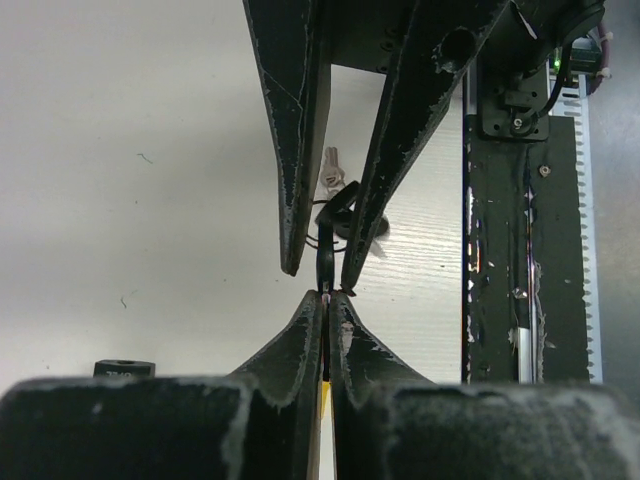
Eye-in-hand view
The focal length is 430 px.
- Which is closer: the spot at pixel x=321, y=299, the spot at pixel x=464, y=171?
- the spot at pixel x=321, y=299
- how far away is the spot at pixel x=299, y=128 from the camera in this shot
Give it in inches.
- 4.5 in
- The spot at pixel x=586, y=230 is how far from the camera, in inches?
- 16.3 in
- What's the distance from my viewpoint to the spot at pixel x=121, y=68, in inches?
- 17.0 in
